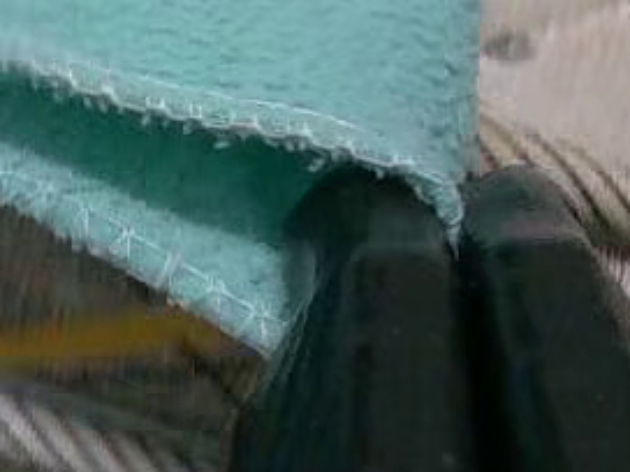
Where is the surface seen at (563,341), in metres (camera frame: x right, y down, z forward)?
(0.017, 0.007, 0.064)

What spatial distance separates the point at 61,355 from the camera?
0.142 meters

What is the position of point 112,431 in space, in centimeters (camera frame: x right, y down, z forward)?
(-3.1, 3.0, 15.1)

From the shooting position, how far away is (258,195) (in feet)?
0.339

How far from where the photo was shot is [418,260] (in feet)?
0.240

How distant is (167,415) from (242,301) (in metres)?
0.045

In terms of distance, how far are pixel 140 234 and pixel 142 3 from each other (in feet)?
0.088

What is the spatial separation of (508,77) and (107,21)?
0.186ft

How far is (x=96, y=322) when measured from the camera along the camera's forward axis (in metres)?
0.130

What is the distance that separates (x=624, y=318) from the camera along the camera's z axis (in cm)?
6.8

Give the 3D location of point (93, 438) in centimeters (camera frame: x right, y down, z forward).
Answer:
(-3.4, 3.1, 15.1)

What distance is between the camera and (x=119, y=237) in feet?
0.373

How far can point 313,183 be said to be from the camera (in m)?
0.095

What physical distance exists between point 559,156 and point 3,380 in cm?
9.2

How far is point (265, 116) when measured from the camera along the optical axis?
0.314 feet

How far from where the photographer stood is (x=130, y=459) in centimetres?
15.0
